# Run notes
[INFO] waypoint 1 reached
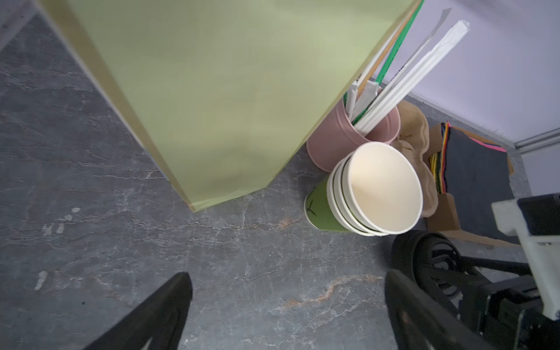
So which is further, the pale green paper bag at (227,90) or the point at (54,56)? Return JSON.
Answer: {"result": "point at (54,56)"}
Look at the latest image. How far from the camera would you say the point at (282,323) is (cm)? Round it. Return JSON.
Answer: {"result_cm": 26}
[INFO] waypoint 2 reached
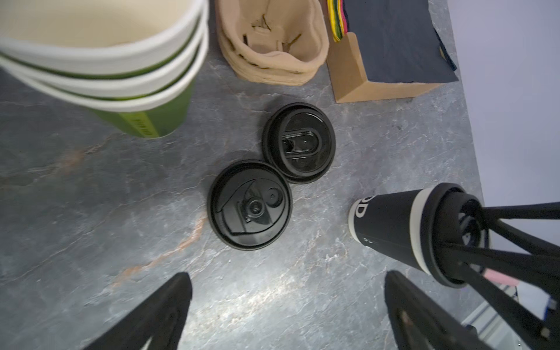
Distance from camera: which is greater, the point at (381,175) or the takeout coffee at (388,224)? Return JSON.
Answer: {"result": "point at (381,175)"}
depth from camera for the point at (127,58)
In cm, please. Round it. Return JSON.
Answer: {"result_cm": 7}
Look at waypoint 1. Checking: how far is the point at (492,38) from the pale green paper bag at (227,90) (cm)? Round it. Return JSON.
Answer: {"result_cm": 59}
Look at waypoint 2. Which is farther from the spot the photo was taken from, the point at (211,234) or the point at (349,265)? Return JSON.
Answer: {"result": "point at (349,265)"}
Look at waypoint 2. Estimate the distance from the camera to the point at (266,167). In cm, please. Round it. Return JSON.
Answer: {"result_cm": 21}
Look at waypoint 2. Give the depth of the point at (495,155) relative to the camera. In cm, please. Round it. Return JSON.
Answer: {"result_cm": 44}
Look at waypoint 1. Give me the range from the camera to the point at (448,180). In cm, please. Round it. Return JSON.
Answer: {"result_cm": 37}
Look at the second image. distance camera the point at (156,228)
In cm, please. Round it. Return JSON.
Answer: {"result_cm": 18}
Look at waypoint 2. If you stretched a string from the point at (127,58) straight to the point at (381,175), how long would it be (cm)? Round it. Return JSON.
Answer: {"result_cm": 33}
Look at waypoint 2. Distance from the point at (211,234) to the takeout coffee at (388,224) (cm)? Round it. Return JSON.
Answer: {"result_cm": 19}
